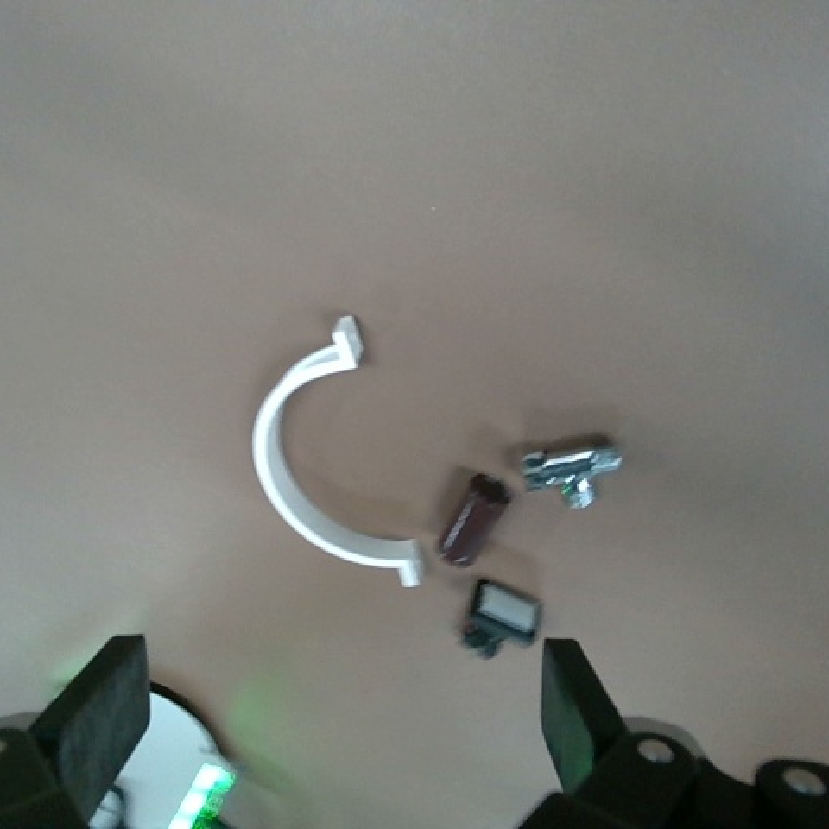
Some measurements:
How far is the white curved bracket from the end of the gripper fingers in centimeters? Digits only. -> 32.2
